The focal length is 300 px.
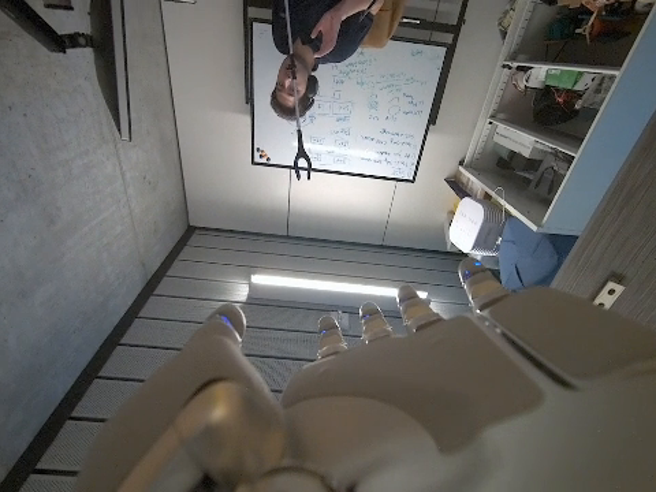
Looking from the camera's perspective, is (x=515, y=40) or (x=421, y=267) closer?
(x=515, y=40)

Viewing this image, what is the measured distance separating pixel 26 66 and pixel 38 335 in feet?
3.13

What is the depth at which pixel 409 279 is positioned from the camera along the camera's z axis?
7.917 feet

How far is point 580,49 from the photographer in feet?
5.97

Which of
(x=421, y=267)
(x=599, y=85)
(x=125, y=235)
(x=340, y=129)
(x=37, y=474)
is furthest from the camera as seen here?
(x=421, y=267)

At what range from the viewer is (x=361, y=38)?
1.38 metres

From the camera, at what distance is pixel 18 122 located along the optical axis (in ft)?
3.54

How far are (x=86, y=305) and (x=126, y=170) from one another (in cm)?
73.6

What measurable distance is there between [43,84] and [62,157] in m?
0.26

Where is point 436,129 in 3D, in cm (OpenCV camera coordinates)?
(82.0, -81.2, 238.2)

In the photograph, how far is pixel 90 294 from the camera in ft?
4.84

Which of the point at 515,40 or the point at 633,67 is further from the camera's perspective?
the point at 515,40

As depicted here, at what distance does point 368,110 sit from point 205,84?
3.871 ft

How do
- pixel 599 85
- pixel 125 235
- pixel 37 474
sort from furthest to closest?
1. pixel 125 235
2. pixel 599 85
3. pixel 37 474

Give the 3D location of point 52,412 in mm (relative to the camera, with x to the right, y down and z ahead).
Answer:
(-1212, 671, 1251)

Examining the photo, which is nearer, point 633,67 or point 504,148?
point 633,67

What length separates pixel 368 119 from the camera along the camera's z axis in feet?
6.78

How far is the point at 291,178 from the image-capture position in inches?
98.90

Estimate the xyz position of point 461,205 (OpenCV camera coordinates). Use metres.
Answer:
(0.883, -0.243, 2.073)

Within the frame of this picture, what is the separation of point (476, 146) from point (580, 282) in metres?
1.41

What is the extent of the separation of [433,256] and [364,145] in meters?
1.18

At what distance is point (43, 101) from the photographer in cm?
117.8

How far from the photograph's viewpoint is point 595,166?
4.597 feet
